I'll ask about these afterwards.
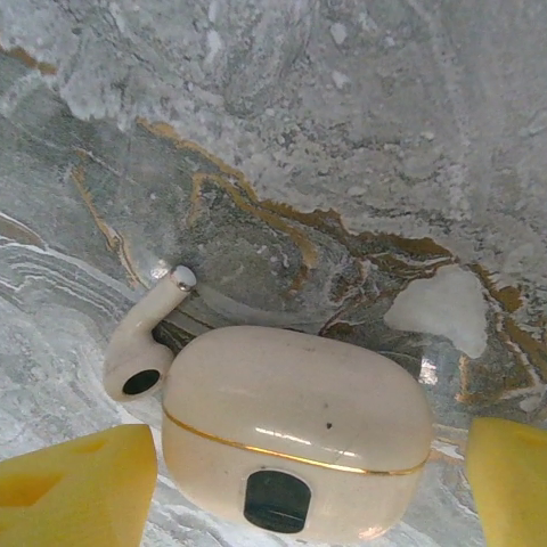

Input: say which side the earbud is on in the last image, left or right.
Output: Left
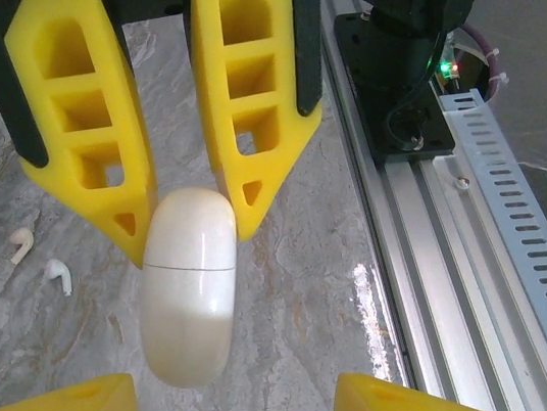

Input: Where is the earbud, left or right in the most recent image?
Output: Left
